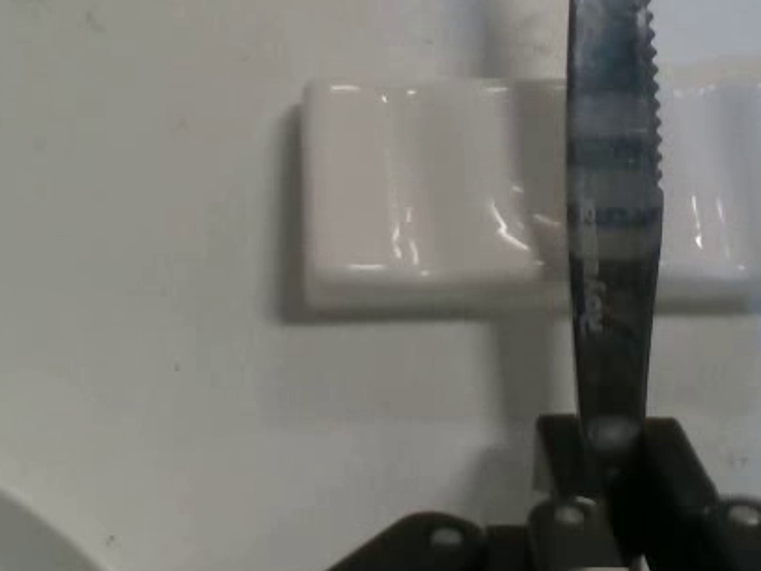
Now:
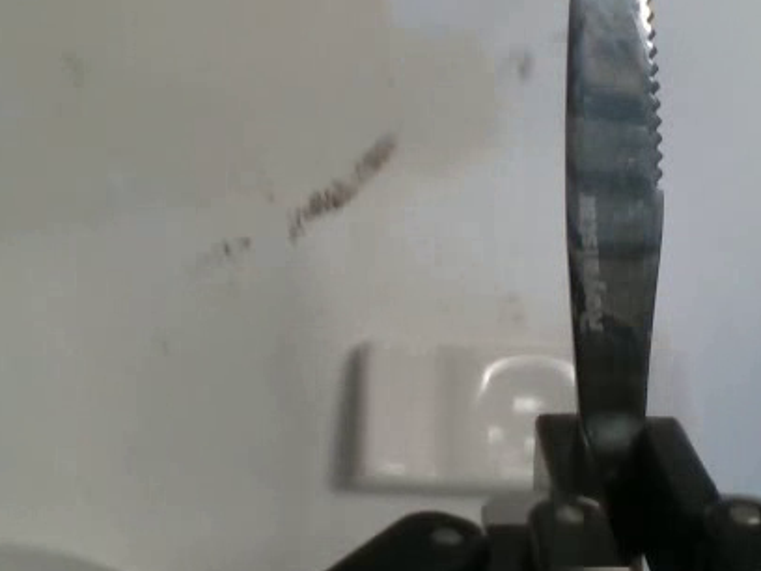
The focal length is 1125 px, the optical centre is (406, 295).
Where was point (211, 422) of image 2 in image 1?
[78, 227]
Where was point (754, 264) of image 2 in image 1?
out of view
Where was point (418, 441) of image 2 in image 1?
[396, 222]
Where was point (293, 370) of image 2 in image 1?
[200, 142]
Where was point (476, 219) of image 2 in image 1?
out of view
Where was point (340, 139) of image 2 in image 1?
out of view
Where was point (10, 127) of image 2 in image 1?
out of view
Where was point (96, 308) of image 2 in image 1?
out of view
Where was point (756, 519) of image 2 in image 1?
on the gripper
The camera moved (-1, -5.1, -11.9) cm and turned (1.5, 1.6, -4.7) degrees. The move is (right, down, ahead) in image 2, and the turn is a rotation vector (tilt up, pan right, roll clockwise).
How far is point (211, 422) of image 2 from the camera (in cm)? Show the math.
Match in image 1: (78, 227)
Lens distortion: small
Corrected for the turn = (78, 227) rotated by (-1.5, -1.6, 4.7) degrees = (50, 228)
Disparity in y = 228 - 422 = -194 px
Pixels from centre = 228 - 295 = -67 px
Depth = (focal length * move down - pixels from centre * move ahead) / disparity = (1125 * (-5.1) - (-67) * (-11.9)) / (-194) = (-5737.5 - 797.3) / (-194) = -6534.8 / (-194) = 33.7 cm
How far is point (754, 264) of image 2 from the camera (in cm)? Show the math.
Match in image 1: out of view, so can't triangulate
Estimated depth ~ 37.1 cm
